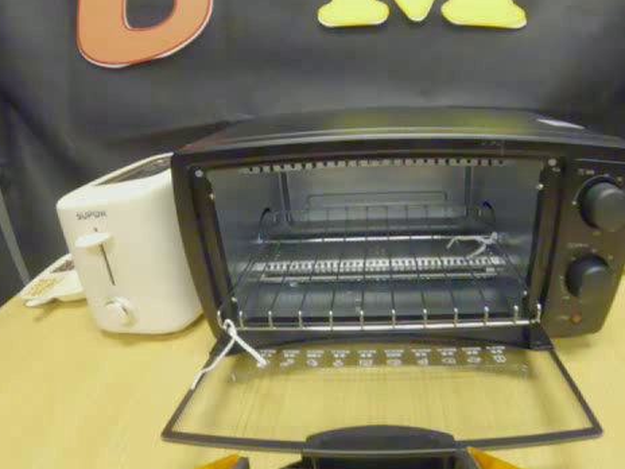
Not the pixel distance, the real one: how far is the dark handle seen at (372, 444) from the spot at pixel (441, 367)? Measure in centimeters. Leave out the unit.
13.6
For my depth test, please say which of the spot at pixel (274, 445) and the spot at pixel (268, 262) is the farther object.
spot at pixel (268, 262)
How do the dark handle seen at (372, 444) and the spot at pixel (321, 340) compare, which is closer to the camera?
dark handle seen at (372, 444)
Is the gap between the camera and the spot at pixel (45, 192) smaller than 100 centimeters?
yes
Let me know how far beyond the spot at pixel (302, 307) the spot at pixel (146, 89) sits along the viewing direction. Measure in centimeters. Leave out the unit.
35.1
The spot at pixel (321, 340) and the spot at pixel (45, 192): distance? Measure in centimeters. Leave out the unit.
72.7
